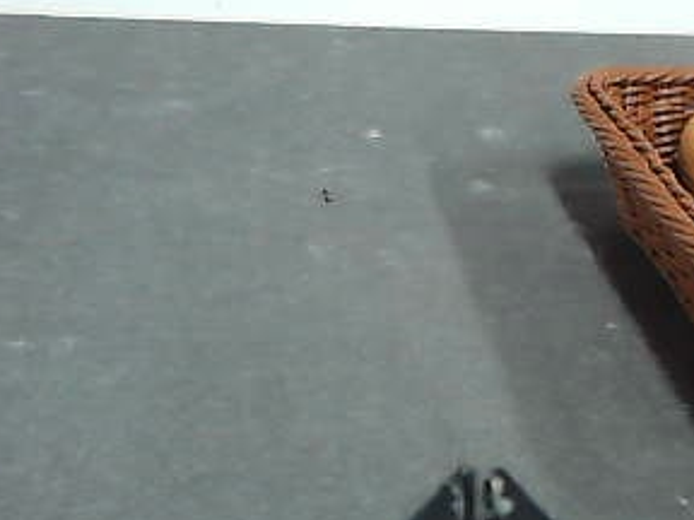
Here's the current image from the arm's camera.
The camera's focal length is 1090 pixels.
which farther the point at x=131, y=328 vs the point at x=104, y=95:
the point at x=104, y=95
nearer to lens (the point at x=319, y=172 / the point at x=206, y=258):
the point at x=206, y=258
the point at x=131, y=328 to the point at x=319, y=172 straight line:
159 mm
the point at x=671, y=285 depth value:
423 mm
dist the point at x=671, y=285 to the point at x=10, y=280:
255 mm
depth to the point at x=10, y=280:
437 mm
